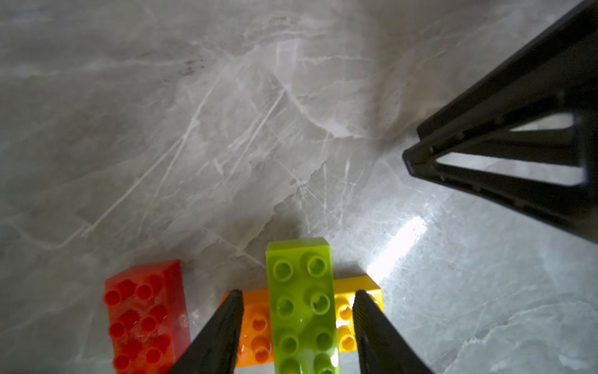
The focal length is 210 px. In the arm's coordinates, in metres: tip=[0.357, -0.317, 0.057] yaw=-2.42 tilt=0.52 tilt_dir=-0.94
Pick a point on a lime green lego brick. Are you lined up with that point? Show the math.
Lime green lego brick: at (297, 260)
Spot straight below the gripper: (297, 297)
Error right in the image: about 0.000 m
Error up in the image: about 0.017 m
Image right, in the arm's axes = (cos(yaw), sin(yaw)) = (cos(-2.42), sin(-2.42)) = (-0.751, -0.661)
Image up, in the arm's axes = (-sin(yaw), cos(yaw)) = (0.661, -0.751)
Move = error right * image right + error up * image up = 0.000 * (-0.751, -0.661) + 0.017 * (0.661, -0.751) = (0.011, -0.013) m
Target = tip + move = (0.357, -0.317) + (0.011, -0.013) = (0.368, -0.330) m
Distance to move = sqrt(0.011^2 + (-0.013)^2) = 0.017 m
Lined up (within 0.02 m)? 0.017 < 0.02, so yes
